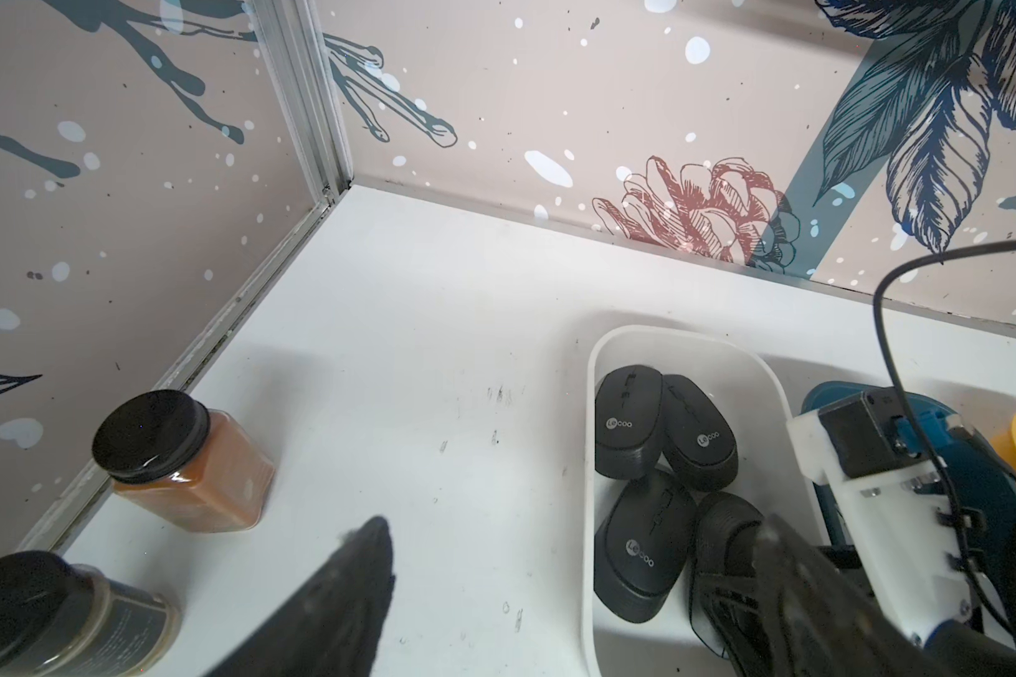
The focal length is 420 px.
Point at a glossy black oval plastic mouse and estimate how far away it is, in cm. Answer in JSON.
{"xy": [701, 442], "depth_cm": 33.7}
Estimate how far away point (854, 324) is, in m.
0.500
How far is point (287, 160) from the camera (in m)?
0.481
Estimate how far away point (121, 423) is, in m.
0.212
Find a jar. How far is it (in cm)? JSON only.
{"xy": [182, 461], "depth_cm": 21.7}
